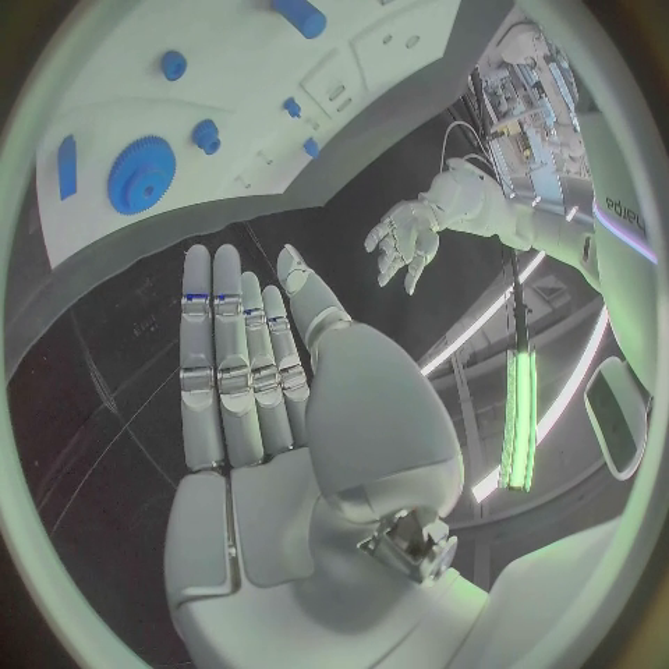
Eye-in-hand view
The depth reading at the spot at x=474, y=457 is 1618 mm.
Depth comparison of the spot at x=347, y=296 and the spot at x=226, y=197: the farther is the spot at x=347, y=296.
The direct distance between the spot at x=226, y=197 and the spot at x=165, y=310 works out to 509 mm.
